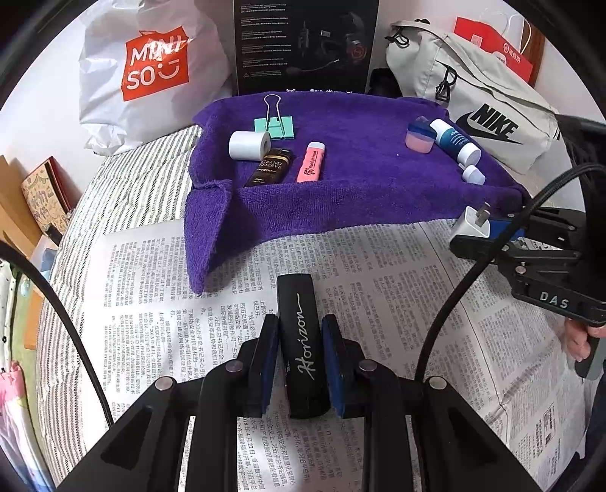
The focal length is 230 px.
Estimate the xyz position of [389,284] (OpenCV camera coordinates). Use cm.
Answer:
(5.8, 1.4, 14.1)

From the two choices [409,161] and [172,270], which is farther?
[409,161]

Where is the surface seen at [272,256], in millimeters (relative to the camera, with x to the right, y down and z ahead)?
(-18, -4, 150)

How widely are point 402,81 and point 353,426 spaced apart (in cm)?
47.9

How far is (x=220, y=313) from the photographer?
128mm

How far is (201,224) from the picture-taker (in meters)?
0.120

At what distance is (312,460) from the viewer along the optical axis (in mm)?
84

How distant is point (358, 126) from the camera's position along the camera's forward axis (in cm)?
25.2

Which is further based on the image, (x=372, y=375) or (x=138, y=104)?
(x=138, y=104)

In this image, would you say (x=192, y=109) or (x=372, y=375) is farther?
(x=192, y=109)

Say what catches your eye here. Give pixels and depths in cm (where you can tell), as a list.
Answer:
- Miniso bag (147,71)
- black Horizon tube (300,340): 11.0 cm
- Nike bag (477,106)
- newspaper (171,284): 13.4 cm
- pink jar (418,138): 21.3 cm
- white-blue bottle (456,142): 21.1 cm

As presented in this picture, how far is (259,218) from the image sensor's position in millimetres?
141

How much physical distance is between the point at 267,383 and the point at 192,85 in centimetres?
31.7

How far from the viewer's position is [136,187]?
0.191m

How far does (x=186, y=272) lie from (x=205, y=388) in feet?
0.309

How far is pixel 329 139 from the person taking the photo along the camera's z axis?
228 millimetres

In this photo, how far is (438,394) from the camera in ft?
0.190

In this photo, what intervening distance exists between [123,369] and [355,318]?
0.482ft
